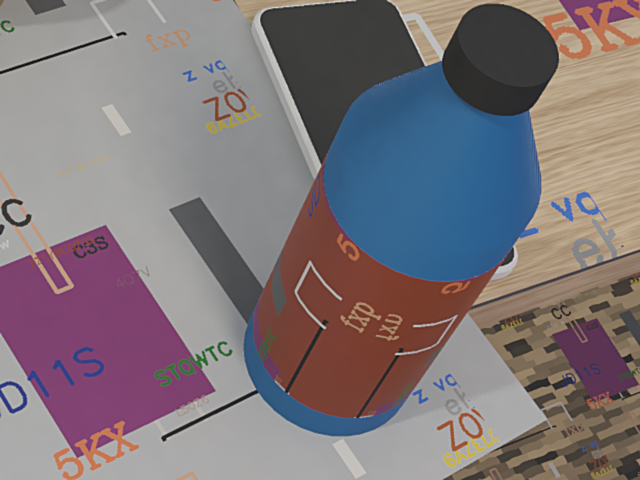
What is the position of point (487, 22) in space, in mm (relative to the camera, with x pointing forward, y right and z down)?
(415, 47, -60)

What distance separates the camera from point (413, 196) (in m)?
0.431

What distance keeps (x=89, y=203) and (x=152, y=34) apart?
92mm

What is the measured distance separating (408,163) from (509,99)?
0.038m

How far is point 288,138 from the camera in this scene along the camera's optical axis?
608 mm

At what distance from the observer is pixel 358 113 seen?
449 mm

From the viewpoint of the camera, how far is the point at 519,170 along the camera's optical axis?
0.436m

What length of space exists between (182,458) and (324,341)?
69 millimetres

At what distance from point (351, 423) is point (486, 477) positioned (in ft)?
3.326

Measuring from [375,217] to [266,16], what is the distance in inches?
8.45

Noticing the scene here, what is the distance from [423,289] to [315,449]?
0.102 m

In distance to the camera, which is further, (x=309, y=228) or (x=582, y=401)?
(x=582, y=401)

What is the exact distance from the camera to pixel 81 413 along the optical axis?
0.514m

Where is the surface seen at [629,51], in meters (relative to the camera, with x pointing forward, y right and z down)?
(0.694, 0.144, -0.088)

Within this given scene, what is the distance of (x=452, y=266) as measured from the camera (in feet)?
1.463

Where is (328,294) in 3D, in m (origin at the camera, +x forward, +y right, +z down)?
(0.475, 0.003, 0.017)

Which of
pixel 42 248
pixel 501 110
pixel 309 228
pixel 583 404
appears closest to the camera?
pixel 501 110

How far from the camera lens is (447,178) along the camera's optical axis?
427mm

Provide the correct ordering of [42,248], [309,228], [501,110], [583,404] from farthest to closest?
[583,404] > [42,248] > [309,228] > [501,110]

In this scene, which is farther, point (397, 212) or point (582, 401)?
point (582, 401)

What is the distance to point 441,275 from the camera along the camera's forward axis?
450 millimetres

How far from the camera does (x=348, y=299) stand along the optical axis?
1.542ft

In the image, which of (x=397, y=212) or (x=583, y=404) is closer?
(x=397, y=212)
